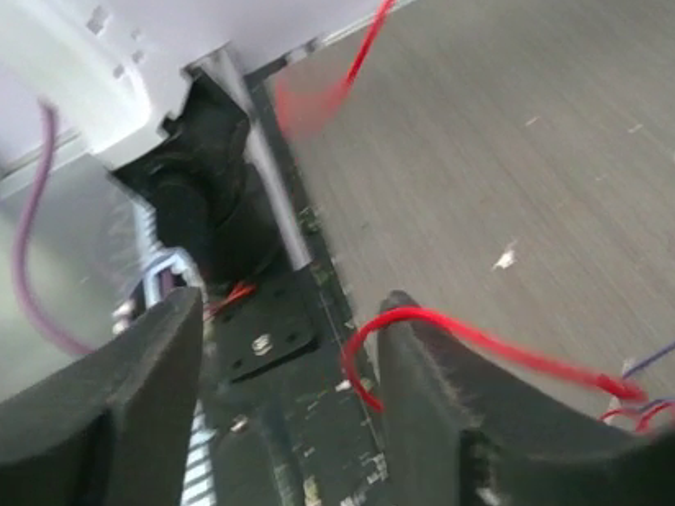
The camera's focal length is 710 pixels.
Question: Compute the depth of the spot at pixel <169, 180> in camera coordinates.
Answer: 16.0 inches.

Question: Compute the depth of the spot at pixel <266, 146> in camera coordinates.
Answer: 24.0 inches.

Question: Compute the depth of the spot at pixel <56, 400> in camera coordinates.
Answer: 3.3 inches.

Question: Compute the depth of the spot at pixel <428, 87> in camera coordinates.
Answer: 22.7 inches.

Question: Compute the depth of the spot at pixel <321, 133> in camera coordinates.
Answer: 23.3 inches.

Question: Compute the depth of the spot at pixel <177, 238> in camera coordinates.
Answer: 17.5 inches.

